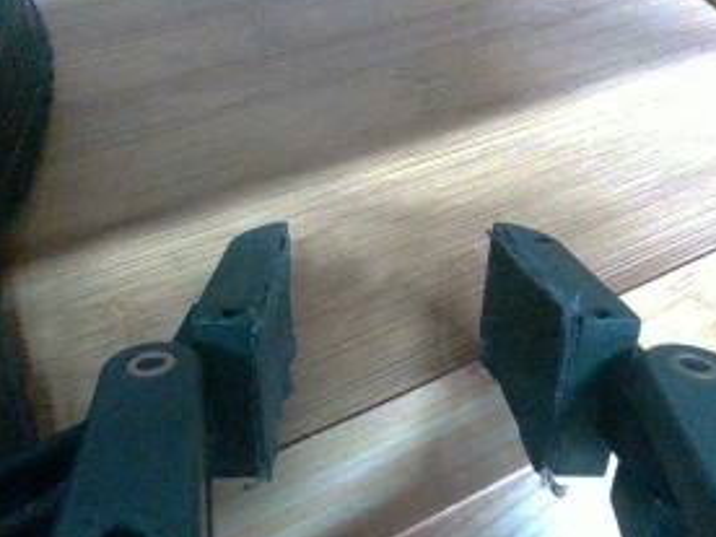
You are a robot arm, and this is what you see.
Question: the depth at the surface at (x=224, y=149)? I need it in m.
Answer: It's roughly 0.139 meters from the lens.

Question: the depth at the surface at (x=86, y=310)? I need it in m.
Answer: It's roughly 0.114 meters from the lens.

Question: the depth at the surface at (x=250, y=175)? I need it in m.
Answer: It's roughly 0.135 meters from the lens.

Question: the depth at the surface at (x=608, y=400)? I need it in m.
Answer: It's roughly 0.076 meters from the lens.

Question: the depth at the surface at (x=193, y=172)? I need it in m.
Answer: It's roughly 0.134 meters from the lens.

